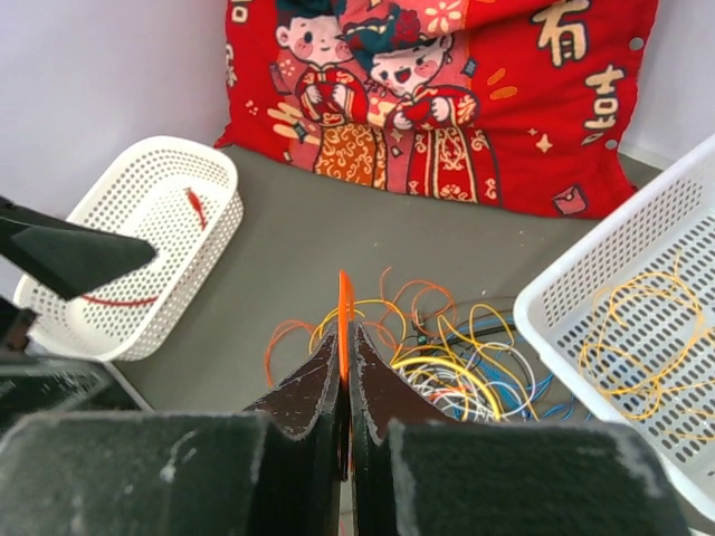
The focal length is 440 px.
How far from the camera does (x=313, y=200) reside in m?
0.71

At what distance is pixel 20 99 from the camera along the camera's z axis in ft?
1.90

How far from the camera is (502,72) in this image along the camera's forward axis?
48.8 centimetres

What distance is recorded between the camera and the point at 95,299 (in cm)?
69.5

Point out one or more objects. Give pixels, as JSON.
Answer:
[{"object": "thin orange wire", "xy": [343, 296]}]

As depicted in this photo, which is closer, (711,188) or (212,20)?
(711,188)

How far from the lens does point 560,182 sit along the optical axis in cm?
56.5

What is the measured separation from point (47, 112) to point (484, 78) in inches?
23.36

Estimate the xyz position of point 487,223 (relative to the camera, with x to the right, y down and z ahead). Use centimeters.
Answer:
(18.8, -6.9, 63.1)

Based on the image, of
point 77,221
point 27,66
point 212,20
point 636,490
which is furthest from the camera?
point 212,20

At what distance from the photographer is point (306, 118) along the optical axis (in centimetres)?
67.9

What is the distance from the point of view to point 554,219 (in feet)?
2.01

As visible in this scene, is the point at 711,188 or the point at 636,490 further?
the point at 711,188

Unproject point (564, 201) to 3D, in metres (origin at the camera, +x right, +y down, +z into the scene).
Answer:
(0.280, -0.095, 0.587)

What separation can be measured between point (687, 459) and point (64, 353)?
0.74 meters

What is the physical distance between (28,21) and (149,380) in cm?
48.9

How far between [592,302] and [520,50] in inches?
12.07

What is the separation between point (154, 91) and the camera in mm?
713
